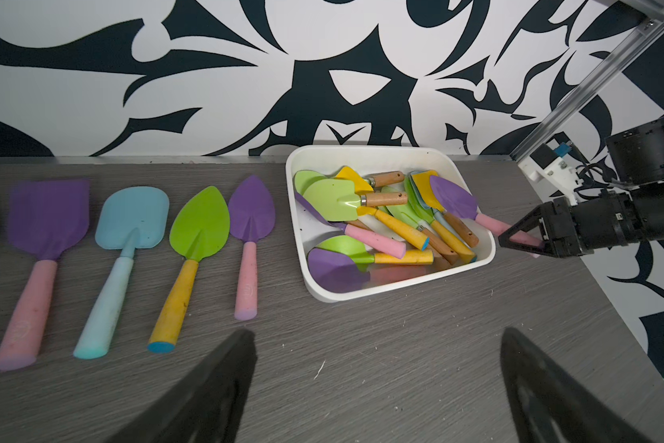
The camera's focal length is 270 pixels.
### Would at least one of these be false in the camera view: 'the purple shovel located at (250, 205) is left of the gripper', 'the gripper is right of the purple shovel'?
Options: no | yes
no

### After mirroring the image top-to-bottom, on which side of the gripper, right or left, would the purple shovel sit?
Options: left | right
left

